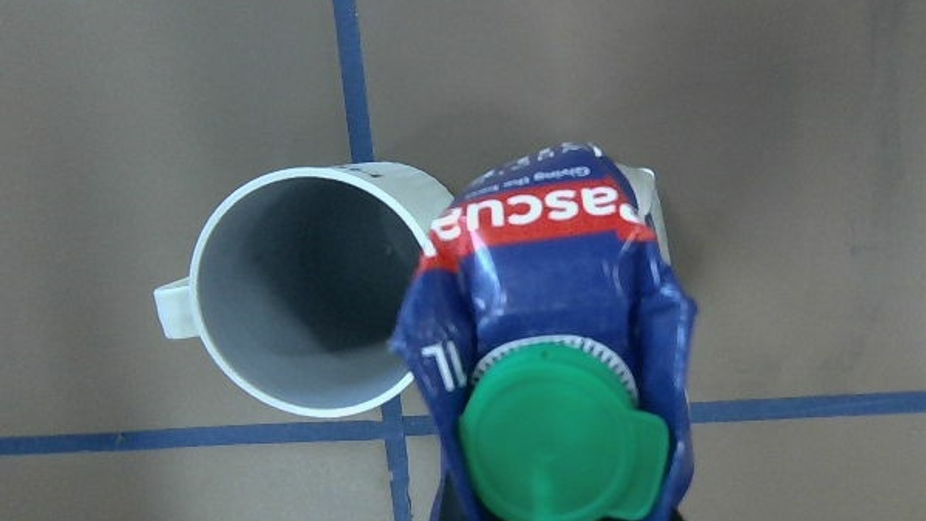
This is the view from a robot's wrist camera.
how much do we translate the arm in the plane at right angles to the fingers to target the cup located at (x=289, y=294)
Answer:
3.9 inches to the left and 1.1 inches up
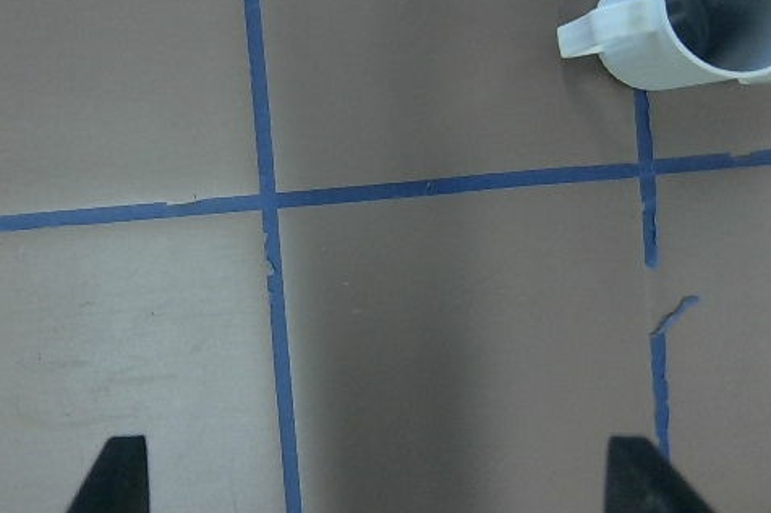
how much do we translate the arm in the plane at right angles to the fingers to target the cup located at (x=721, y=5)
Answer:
9.1 inches to the right and 5.3 inches up
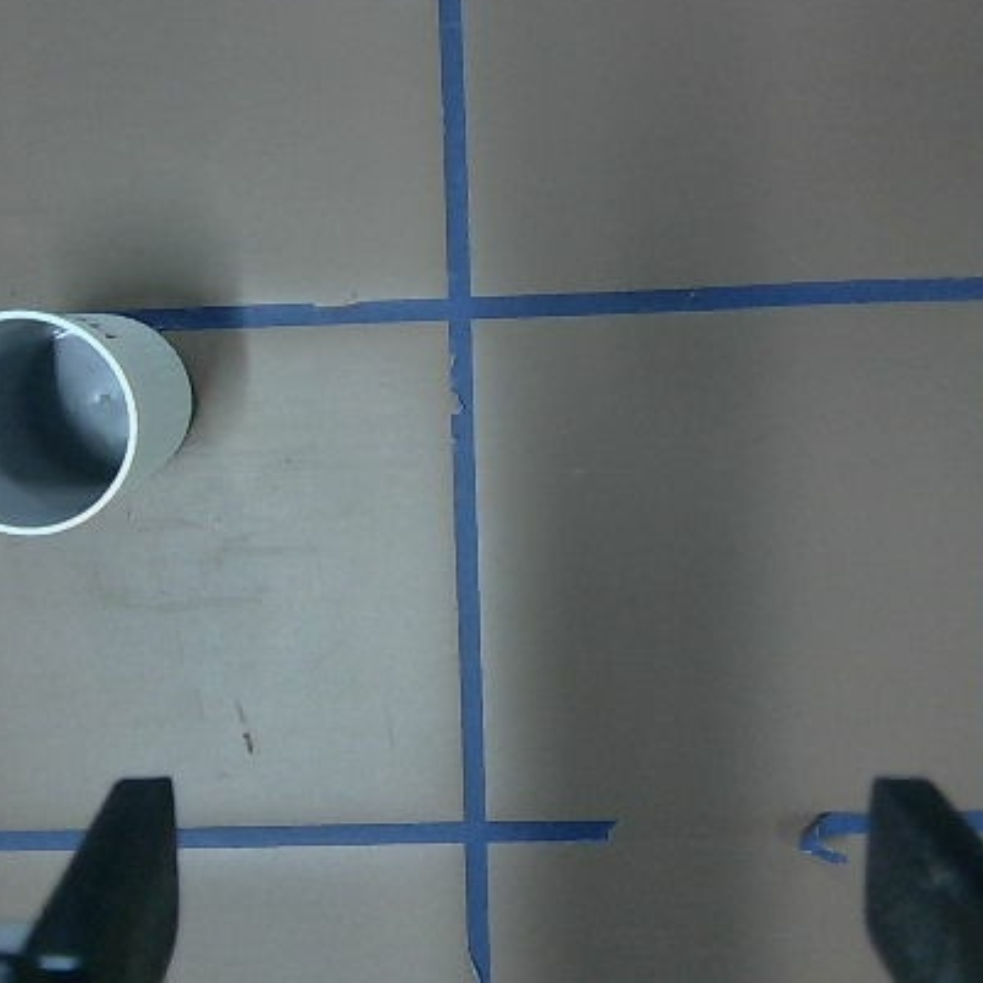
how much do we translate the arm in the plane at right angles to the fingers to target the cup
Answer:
7.4 inches to the left and 0.6 inches up
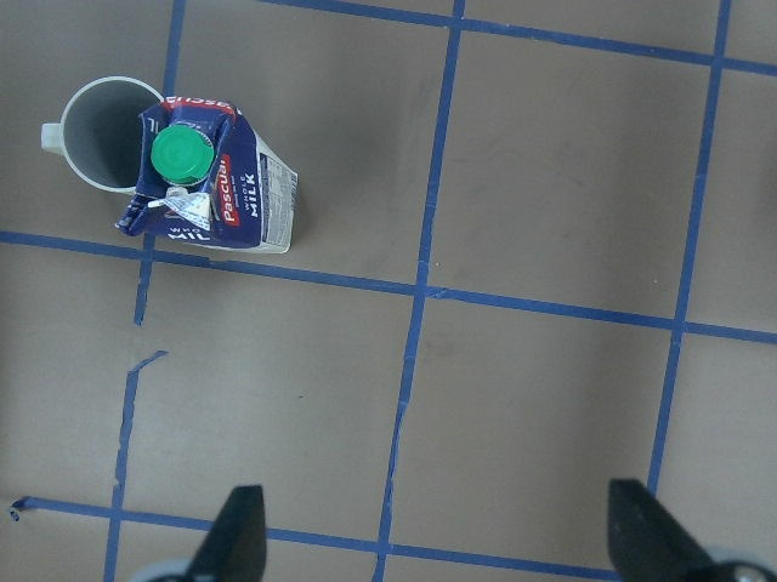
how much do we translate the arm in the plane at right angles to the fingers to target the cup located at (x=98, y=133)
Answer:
9.6 inches to the left and 6.1 inches up
